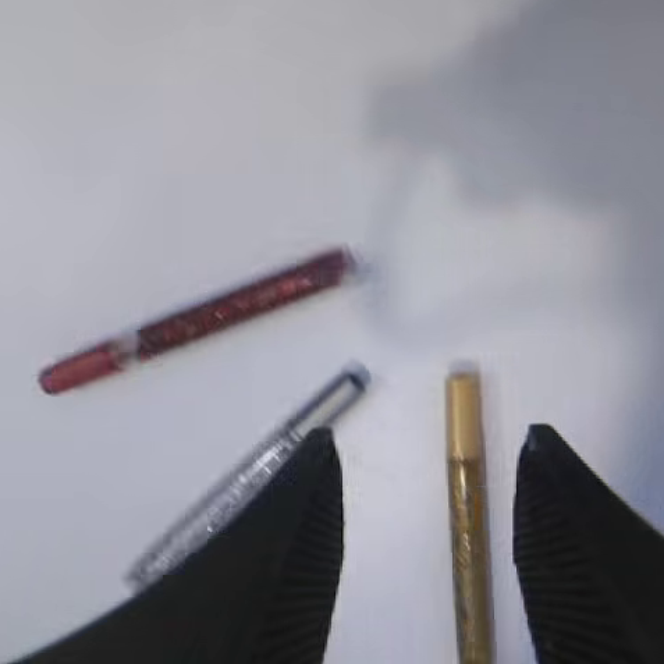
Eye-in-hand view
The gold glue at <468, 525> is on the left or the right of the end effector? Right
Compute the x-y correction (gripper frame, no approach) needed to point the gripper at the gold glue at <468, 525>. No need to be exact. 2 centimetres right; 11 centimetres down
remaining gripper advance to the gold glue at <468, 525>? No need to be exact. 10 centimetres
